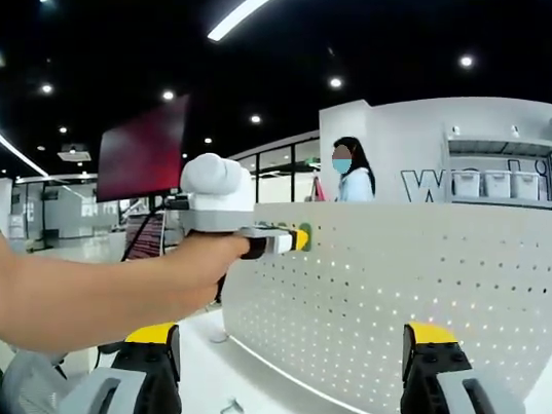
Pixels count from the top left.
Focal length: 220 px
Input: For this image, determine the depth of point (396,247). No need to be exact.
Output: 9 inches from the camera.
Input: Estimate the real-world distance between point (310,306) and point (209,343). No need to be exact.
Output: I get 14 inches.
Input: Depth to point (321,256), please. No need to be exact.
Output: 12 inches.
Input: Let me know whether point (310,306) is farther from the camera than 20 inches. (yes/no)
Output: no
